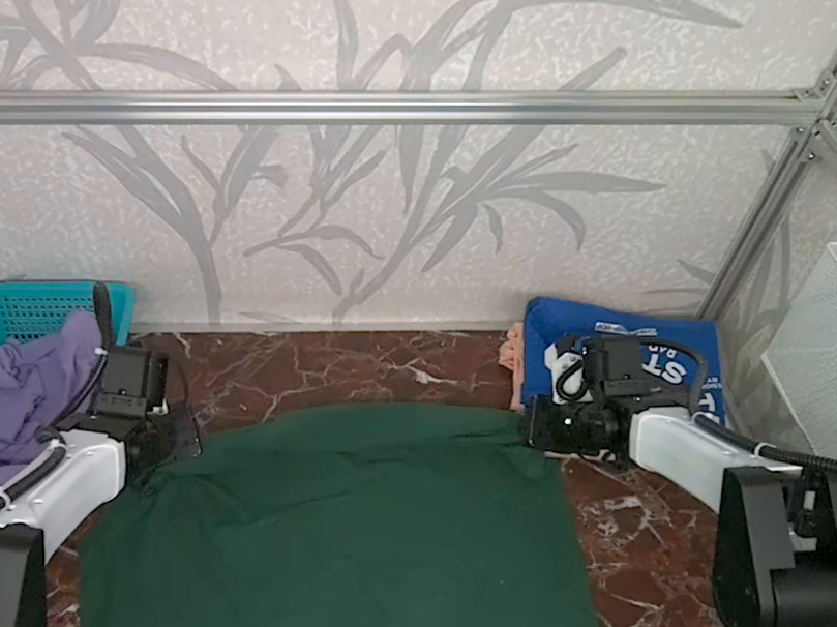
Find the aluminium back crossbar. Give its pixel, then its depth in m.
(743, 109), 0.965 m
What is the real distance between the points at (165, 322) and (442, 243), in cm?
47.1
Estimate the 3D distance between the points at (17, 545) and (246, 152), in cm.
71.1
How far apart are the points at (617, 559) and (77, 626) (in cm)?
68.3
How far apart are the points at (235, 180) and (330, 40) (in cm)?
23.7
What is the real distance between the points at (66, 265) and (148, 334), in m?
0.165
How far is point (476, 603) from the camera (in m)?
0.932
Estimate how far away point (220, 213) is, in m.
1.126
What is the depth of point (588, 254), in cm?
119.4
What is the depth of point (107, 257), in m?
1.173
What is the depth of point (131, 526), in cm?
100.5
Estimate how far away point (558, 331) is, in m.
1.094
